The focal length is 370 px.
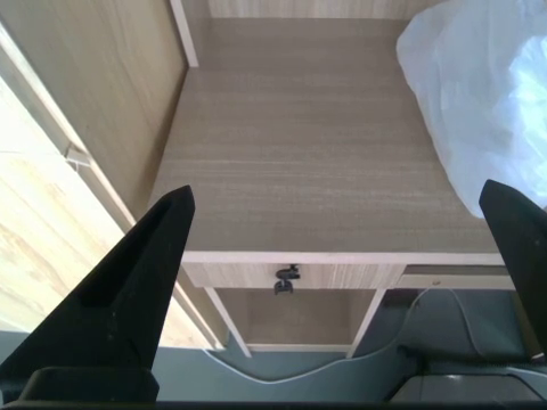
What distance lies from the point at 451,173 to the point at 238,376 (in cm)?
82.1

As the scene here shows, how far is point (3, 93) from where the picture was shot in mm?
303

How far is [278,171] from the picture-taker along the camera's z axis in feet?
1.570

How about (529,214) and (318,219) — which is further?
(318,219)

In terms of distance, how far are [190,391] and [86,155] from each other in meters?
0.820

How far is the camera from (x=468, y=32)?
40.1cm

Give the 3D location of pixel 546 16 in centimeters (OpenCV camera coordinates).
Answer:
(23.9, -16.6, 31.5)

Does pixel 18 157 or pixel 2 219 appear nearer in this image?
pixel 18 157

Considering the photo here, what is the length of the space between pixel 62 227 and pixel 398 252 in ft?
1.331

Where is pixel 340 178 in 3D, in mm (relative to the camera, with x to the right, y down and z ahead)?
(84, -32, 468)

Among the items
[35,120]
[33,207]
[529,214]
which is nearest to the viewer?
[529,214]

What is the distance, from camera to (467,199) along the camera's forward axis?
412 mm

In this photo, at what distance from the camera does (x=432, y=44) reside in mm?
471

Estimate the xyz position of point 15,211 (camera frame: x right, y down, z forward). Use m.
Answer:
(-0.302, 0.008, 0.462)

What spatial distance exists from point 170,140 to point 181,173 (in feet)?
0.205

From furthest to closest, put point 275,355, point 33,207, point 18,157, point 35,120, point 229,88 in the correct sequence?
point 275,355, point 229,88, point 33,207, point 18,157, point 35,120

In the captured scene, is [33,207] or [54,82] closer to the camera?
[54,82]

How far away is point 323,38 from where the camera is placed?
0.640 metres

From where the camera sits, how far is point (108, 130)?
1.363 feet

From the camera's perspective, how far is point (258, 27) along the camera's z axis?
0.662 meters

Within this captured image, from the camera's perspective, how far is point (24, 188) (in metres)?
0.415

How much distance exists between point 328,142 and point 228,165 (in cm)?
13.6

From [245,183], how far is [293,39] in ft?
1.031
